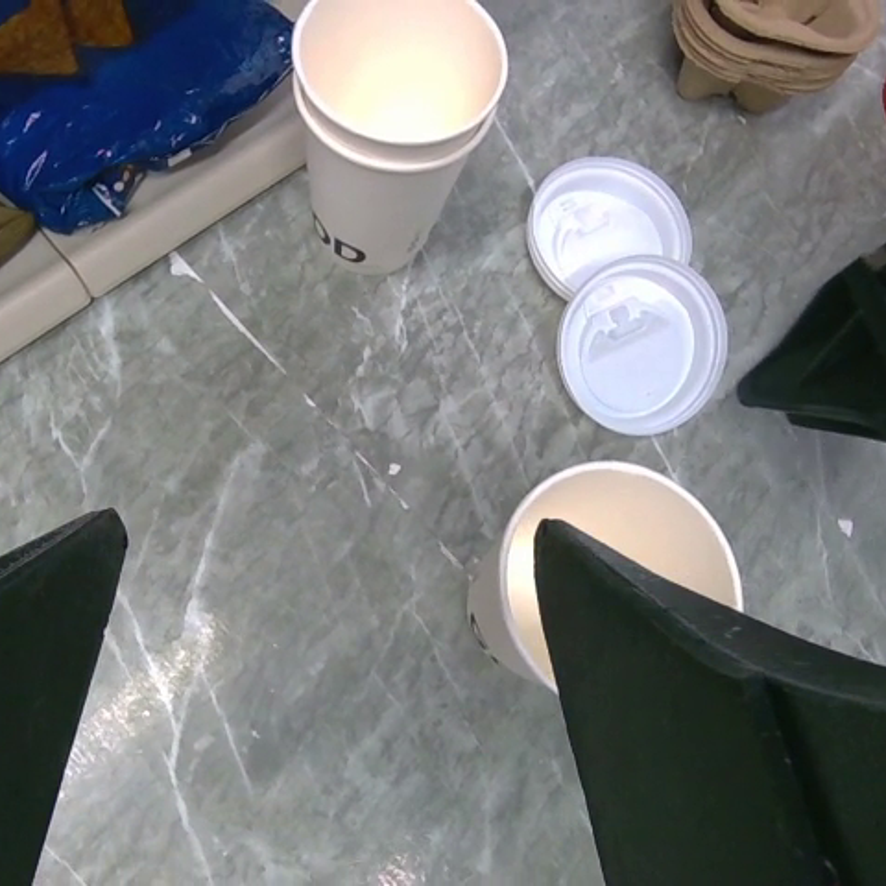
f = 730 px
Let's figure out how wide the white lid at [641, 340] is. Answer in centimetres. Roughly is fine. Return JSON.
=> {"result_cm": 9}
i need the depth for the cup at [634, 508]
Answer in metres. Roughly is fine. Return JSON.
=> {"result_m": 0.28}
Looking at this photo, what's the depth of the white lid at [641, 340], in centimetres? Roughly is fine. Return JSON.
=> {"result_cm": 38}
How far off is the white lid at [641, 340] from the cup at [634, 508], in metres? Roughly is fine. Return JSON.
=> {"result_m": 0.14}
